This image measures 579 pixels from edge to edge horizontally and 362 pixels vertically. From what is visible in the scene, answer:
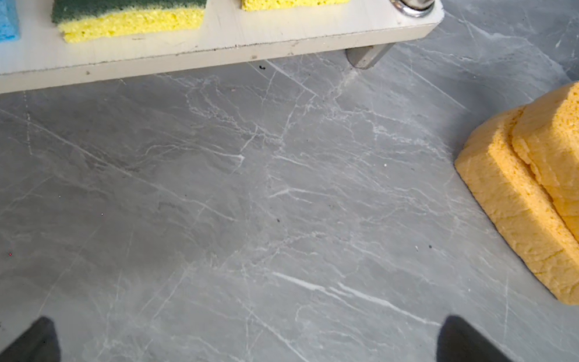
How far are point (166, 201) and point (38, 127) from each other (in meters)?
0.084

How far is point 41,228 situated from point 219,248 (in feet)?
0.315

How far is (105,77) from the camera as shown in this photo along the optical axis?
0.578ft

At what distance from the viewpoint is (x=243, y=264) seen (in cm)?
23.3

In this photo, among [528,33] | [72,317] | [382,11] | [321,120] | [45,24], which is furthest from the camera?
[528,33]

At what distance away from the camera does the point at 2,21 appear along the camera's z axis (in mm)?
141

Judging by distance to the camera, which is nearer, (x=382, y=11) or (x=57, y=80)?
(x=57, y=80)

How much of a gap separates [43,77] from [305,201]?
0.159 metres

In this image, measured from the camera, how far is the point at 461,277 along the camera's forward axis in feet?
0.903

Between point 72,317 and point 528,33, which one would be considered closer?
point 72,317

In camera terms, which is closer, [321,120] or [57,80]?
[57,80]

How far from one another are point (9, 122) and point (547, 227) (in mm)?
325

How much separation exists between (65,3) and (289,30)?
107 mm

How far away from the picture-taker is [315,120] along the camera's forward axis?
0.267m

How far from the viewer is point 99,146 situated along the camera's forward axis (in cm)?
22.0

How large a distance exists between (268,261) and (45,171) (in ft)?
0.442

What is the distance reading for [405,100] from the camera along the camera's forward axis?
0.967 ft

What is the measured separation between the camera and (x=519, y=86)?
13.12 inches

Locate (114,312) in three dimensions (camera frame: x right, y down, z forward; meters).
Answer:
(-0.092, 0.063, 0.207)

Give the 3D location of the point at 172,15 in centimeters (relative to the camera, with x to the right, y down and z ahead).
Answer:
(-5.4, -7.1, 16.8)

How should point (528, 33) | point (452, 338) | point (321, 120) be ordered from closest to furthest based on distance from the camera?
point (452, 338) < point (321, 120) < point (528, 33)

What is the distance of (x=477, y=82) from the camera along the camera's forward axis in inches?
12.62

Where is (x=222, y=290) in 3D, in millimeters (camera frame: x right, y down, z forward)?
(-38, 55, 226)
